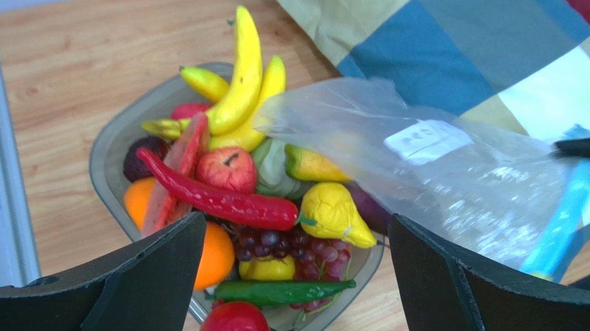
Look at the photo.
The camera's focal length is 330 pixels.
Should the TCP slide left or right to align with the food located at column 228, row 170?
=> Left.
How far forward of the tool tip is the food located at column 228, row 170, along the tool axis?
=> 5.7 inches.
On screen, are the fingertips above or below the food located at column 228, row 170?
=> Below.
